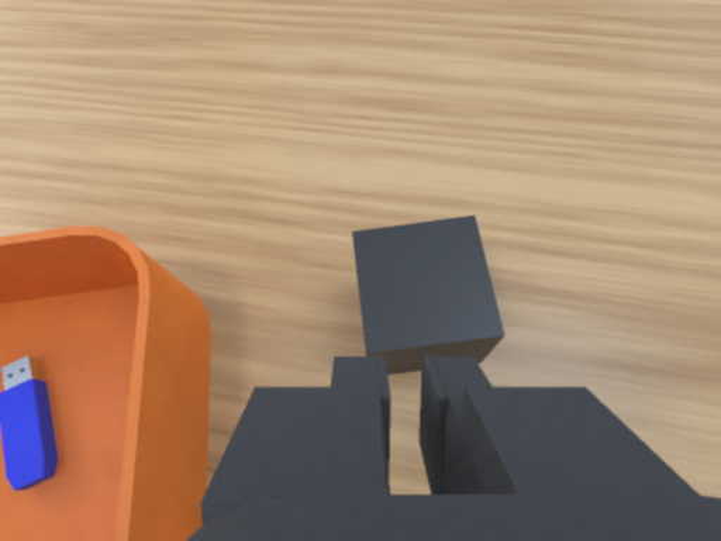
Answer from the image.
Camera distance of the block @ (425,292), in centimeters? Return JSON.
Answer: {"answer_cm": 14.8}
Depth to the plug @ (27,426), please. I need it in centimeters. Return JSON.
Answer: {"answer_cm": 17.5}
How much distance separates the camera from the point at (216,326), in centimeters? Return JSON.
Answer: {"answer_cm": 19.8}
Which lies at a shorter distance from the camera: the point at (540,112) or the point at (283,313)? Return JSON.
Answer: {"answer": "point at (283,313)"}
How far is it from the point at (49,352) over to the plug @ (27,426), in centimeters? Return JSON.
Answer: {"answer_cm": 3.4}
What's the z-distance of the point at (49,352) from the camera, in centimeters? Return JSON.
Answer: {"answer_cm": 19.6}
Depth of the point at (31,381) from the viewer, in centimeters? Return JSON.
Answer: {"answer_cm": 18.2}
